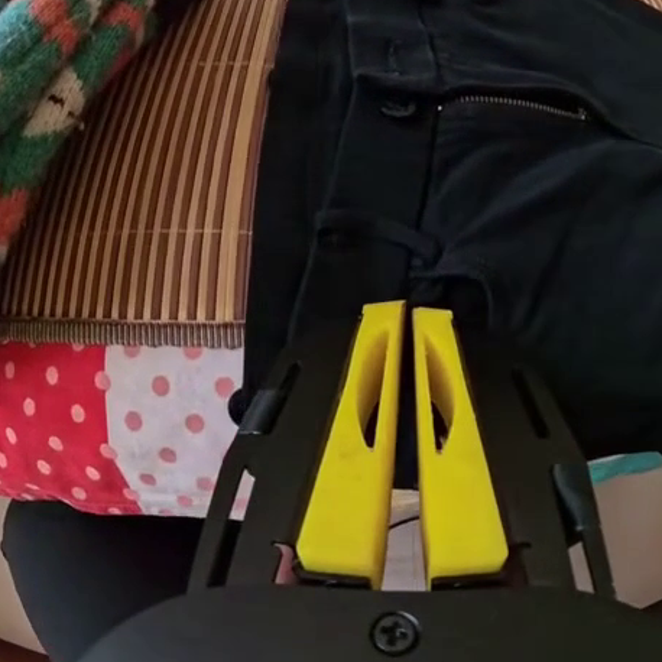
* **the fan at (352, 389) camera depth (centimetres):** can't see any fan
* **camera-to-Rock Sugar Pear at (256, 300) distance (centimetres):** not in view
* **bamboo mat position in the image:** (191, 127)
